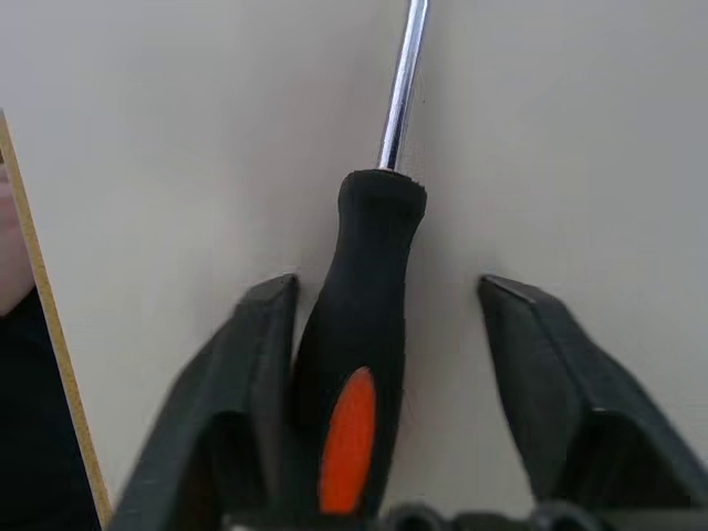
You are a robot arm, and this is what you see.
What's the camera depth reading for the spot at pixel [155, 222] in meters? Roughly is fine. Answer: That's 0.10 meters.
The screwdriver at [365, 376] to the spot at pixel [488, 105], how far in meters? Roughly is fine. Answer: I get 0.07 meters.
How distant is the spot at pixel [131, 378] from the spot at pixel [155, 222] in meters? Roughly is fine. Answer: ~0.04 meters
Between the spot at pixel [488, 105] and the screwdriver at [365, 376], which is at greater depth? Answer: The spot at pixel [488, 105], I'd say.
At what distance from the camera does the spot at pixel [111, 124] appear in meters? Roughly is fine. Answer: I'd estimate 0.10 meters.
